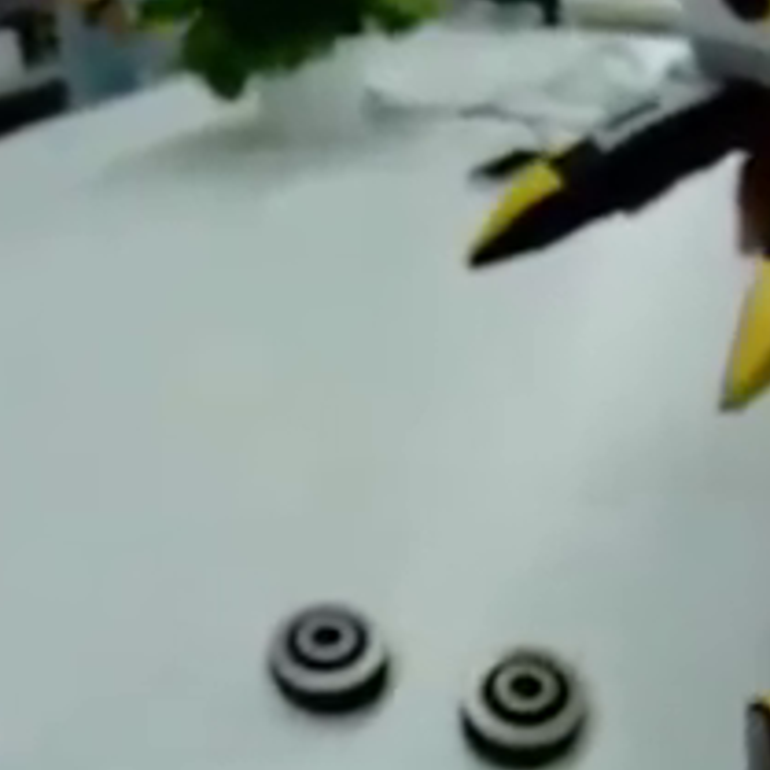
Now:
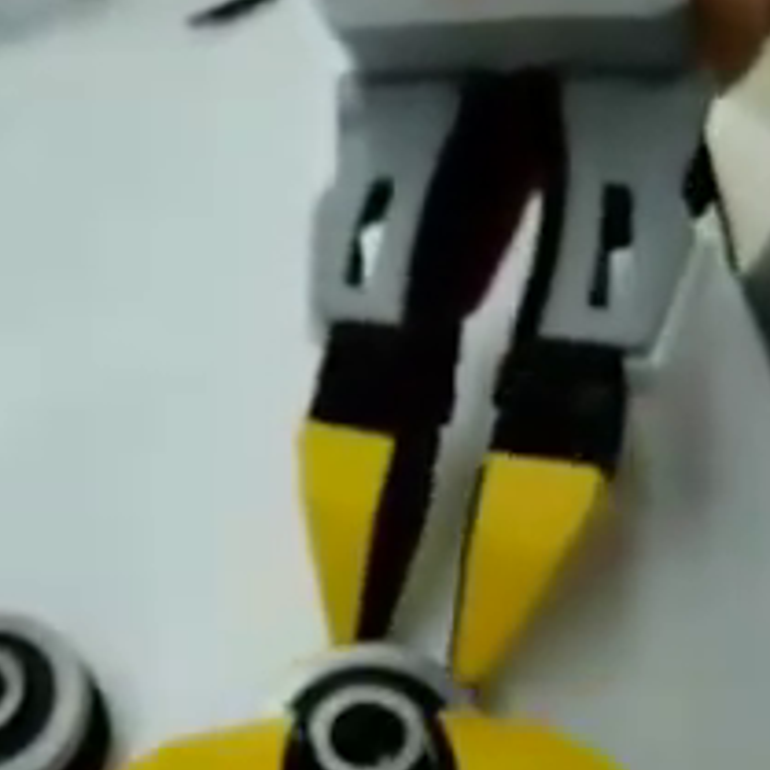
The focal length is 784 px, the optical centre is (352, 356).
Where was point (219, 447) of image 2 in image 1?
[471, 532]
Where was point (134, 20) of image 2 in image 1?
[421, 155]
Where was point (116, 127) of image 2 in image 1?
[411, 273]
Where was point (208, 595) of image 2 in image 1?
[452, 613]
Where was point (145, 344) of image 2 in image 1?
[430, 458]
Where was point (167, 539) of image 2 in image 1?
[433, 579]
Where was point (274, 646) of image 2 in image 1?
[484, 645]
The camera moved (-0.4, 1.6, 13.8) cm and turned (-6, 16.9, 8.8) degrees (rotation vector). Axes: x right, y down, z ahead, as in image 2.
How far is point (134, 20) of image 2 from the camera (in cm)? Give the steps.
Same point in image 1: (421, 155)
Lens distortion: too large to triangulate
Depth ≈ 66.9 cm
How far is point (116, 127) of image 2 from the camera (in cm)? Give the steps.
Same point in image 1: (411, 273)
Lens distortion: too large to triangulate
Depth ≈ 41.6 cm
